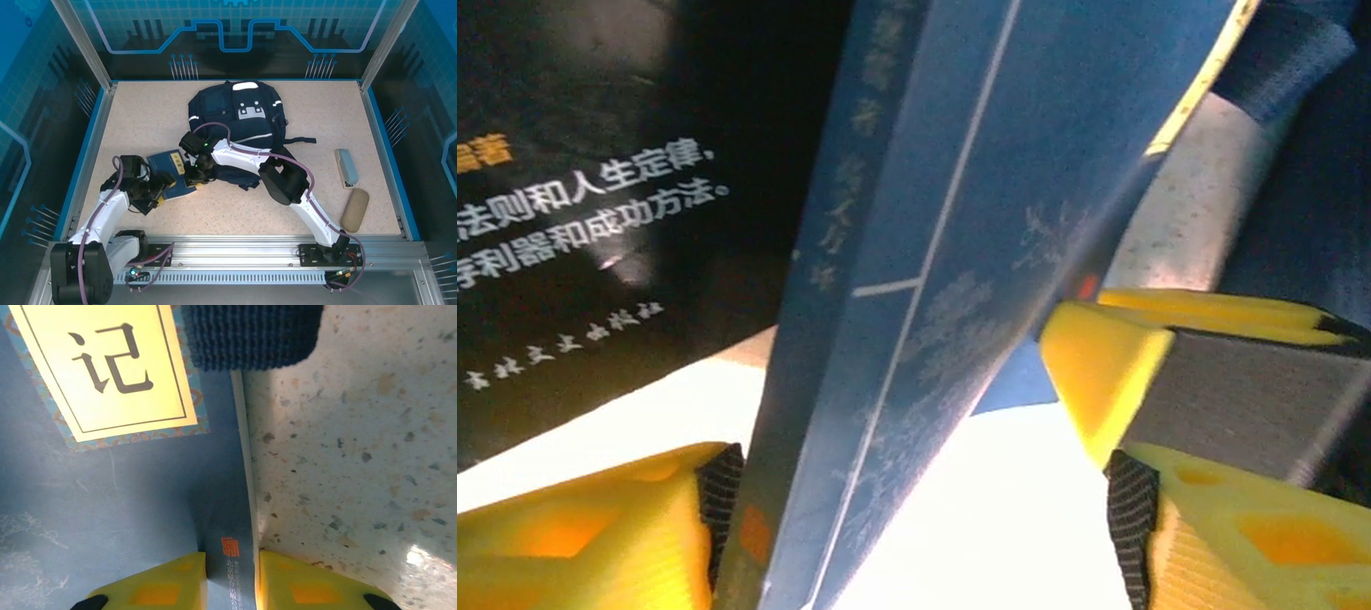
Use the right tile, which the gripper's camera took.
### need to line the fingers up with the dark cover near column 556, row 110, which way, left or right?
left

